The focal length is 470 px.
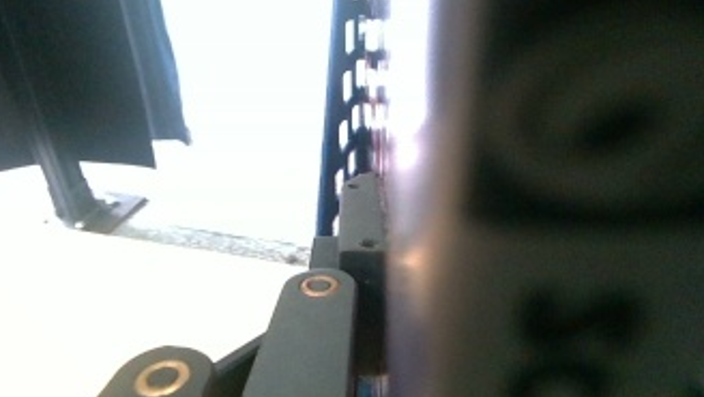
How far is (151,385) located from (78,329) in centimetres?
32.3

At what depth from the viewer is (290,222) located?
1535mm

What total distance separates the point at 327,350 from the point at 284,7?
1722mm

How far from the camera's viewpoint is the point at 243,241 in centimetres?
145.1

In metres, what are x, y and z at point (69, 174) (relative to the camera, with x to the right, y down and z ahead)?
(-0.887, -0.075, 1.473)

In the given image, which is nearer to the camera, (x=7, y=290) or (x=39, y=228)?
(x=7, y=290)

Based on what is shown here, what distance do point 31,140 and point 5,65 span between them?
8.81 inches

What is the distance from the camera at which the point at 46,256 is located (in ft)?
1.310

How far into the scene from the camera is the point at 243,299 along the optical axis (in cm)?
35.5

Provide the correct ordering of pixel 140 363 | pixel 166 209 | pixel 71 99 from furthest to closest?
pixel 166 209 → pixel 71 99 → pixel 140 363

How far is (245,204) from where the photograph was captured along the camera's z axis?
162.6 cm

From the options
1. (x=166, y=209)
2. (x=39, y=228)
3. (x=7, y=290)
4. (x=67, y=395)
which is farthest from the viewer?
(x=166, y=209)

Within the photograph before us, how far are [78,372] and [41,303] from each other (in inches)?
3.30

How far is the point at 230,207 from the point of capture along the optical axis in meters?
1.611

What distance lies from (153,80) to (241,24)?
43.2 cm

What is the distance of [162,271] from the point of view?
0.381 metres

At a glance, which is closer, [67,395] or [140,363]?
[140,363]

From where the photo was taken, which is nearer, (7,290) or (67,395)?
(67,395)

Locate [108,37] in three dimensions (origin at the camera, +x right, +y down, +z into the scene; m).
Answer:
(-0.669, -0.444, 1.273)

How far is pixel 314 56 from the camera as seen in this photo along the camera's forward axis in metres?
1.689

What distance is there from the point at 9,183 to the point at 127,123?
0.416m

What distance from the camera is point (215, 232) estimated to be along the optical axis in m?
1.495

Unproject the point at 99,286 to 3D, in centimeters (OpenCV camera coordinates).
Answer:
(-19.6, 6.8, 36.6)
